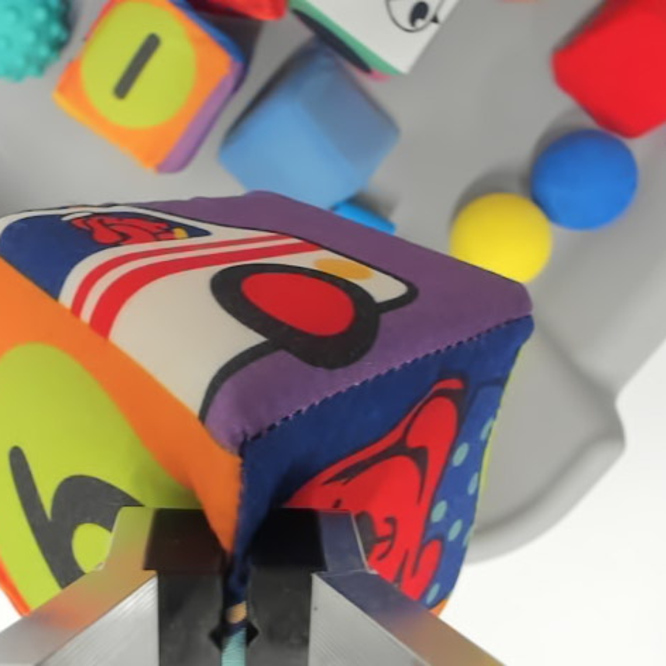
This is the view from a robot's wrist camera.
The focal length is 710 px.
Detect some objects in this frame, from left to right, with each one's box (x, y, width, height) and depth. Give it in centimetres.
blue cube: [220, 42, 179, 165], 42.8 cm
blue ball: [332, 200, 63, 34], 45.4 cm
yellow ball: [450, 193, 102, 89], 44.1 cm
blue ball: [532, 130, 107, 100], 43.3 cm

